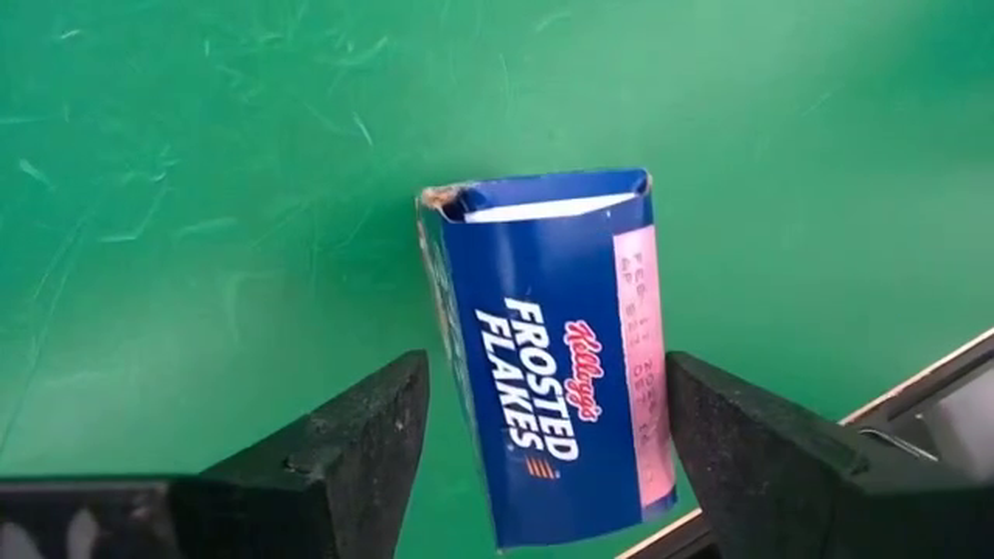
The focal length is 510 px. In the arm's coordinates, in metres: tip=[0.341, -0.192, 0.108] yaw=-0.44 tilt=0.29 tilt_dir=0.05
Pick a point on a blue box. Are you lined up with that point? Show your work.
Blue box: pixel (547, 357)
Going straight down, the gripper lands at: (548, 372)
Offset right in the image: about -0.007 m
Offset up in the image: about 0.011 m
Image right, in the arm's axes = (cos(yaw), sin(yaw)) = (cos(-0.44), sin(-0.44)) = (0.905, -0.426)
Image up, in the arm's axes = (-sin(yaw), cos(yaw)) = (0.426, 0.905)
Move = offset right * image right + offset up * image up = -0.007 * (0.905, -0.426) + 0.011 * (0.426, 0.905) = (-0.002, 0.013) m
Target = tip + move = (0.341, -0.192) + (-0.002, 0.013) = (0.339, -0.179) m
Distance to move = sqrt((-0.002)^2 + 0.013^2) = 0.013 m
Lined up (within 0.02 m)? 0.013 < 0.02, so yes
